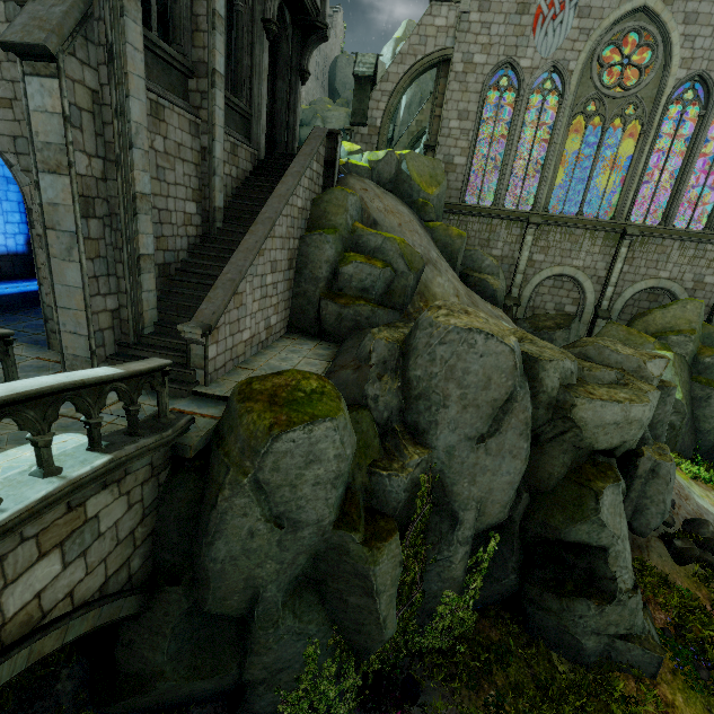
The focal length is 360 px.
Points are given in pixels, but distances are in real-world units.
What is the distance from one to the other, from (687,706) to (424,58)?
85.9 ft

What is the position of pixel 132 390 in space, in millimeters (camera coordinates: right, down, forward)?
(-3373, 509, 5422)

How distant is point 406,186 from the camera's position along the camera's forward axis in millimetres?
17569

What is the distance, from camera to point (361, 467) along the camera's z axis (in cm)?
773

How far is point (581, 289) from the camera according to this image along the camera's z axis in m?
20.6

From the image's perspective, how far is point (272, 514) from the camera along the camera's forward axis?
248 inches

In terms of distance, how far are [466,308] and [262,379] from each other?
5089mm

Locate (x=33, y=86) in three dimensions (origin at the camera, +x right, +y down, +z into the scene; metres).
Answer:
(-5.71, -4.77, 6.35)

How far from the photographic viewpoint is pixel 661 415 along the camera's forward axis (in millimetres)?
11531

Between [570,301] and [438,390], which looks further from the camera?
[570,301]

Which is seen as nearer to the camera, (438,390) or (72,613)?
(72,613)

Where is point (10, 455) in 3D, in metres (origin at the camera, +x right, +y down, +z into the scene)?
(-4.83, 1.37, 5.03)

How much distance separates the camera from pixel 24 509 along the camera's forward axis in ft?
12.2

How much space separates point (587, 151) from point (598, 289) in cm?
2774

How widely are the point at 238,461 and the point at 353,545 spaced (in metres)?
2.76

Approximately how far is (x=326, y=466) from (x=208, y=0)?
11.8 metres

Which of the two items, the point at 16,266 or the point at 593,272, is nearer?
the point at 16,266

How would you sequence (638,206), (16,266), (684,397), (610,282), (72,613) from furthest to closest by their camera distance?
1. (638,206)
2. (610,282)
3. (684,397)
4. (16,266)
5. (72,613)

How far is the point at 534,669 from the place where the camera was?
896cm

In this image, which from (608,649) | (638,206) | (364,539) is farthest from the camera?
(638,206)

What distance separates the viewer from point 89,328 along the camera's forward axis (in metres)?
7.62

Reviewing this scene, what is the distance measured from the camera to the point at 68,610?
184 inches

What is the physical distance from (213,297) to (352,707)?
9569 millimetres
